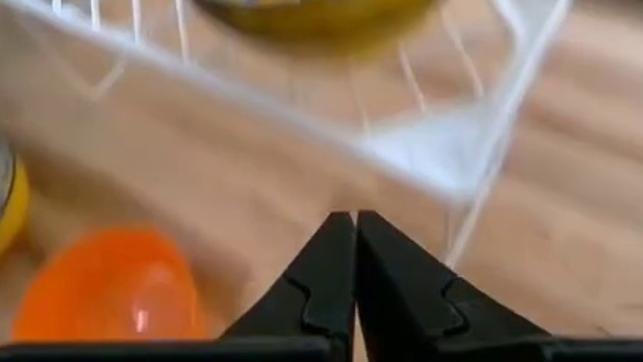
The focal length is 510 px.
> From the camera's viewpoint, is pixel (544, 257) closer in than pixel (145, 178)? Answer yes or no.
Yes
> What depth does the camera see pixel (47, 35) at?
0.498 m
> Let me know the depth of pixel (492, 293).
0.322 m
